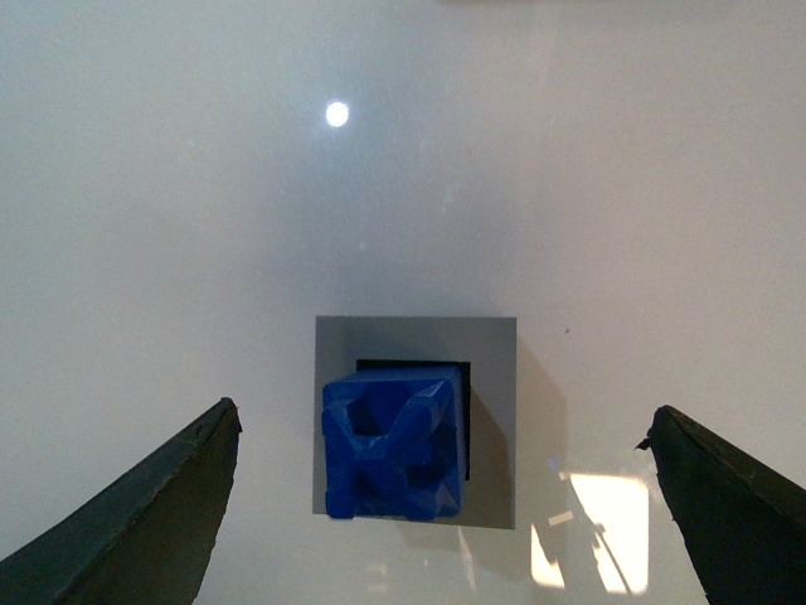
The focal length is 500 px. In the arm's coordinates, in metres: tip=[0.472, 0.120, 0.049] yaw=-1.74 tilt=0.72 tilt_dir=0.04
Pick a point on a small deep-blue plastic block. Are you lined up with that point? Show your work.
Small deep-blue plastic block: pixel (404, 460)
Going straight down, the gripper lands at: (468, 409)
Gap right in the picture ≈ -0.016 m
Gap up in the picture ≈ -0.014 m
Picture right, in the arm's axes = (cos(yaw), sin(yaw)) = (cos(-1.74), sin(-1.74)) = (-0.168, -0.986)
Picture up, in the arm's axes = (-sin(yaw), cos(yaw)) = (0.986, -0.168)
Move = gap right * picture right + gap up * picture up = -0.016 * (-0.168, -0.986) + (-0.014) * (0.986, -0.168) = (-0.011, 0.018) m
New position = tip + move = (0.472, 0.120) + (-0.011, 0.018) = (0.461, 0.138) m
Distance to move = sqrt((-0.011)^2 + 0.018^2) = 0.021 m
Lined up (within 0.02 m)? 0.021 >= 0.02, so no
